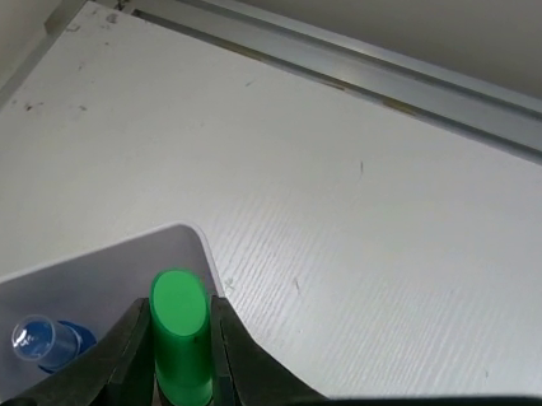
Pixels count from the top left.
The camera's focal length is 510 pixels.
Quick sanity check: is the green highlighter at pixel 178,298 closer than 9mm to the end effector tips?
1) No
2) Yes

1)

